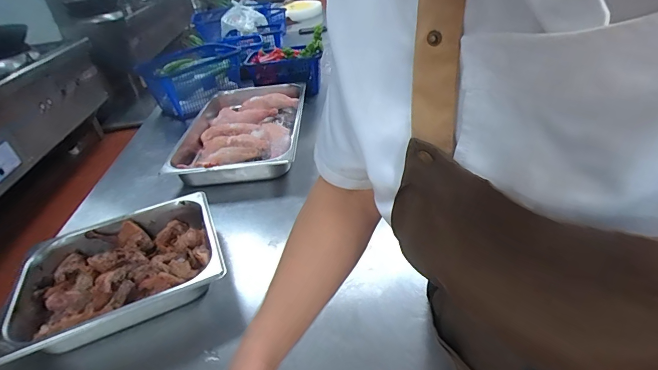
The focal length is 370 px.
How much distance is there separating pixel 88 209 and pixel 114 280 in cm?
35.6

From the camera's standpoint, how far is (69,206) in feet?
7.19

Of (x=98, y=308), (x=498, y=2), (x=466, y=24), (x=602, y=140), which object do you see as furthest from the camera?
(x=98, y=308)

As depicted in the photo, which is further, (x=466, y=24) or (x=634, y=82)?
(x=466, y=24)

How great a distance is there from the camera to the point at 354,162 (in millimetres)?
348

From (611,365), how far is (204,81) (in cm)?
121.8

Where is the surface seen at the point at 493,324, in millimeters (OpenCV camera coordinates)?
(120, 101, 269)

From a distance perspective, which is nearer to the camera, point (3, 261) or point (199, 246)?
point (199, 246)

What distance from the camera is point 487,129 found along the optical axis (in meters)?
0.22

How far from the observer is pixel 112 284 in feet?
1.91

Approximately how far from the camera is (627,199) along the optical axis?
17.1 cm

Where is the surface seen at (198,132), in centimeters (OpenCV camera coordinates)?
(-36.6, -14.8, 104.4)

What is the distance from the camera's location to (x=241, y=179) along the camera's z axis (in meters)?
0.90

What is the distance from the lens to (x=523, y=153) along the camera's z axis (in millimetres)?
206

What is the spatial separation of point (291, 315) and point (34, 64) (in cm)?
197.2

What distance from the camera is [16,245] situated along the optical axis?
6.065 ft

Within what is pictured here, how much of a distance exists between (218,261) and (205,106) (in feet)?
2.30

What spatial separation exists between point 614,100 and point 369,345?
0.45 metres

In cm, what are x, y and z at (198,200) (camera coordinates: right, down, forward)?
(-26.3, 3.2, 74.8)

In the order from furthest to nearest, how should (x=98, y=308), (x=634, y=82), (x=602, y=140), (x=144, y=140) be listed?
(x=144, y=140)
(x=98, y=308)
(x=602, y=140)
(x=634, y=82)

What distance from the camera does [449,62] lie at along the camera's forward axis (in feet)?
0.76

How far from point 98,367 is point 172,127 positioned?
2.724 feet

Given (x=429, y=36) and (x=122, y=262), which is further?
(x=122, y=262)
